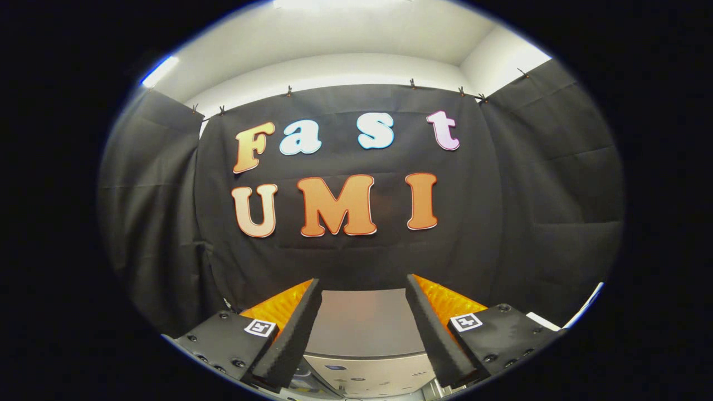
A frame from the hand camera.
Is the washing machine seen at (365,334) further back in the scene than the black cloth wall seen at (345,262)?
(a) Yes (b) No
(b) No
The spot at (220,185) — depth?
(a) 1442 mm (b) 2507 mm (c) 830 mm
(c) 830 mm
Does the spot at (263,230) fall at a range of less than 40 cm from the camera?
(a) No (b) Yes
(a) No
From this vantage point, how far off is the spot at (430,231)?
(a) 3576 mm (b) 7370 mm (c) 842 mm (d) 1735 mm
(c) 842 mm
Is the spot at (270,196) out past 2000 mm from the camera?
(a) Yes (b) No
(b) No
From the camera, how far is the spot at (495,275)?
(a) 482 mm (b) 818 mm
(b) 818 mm
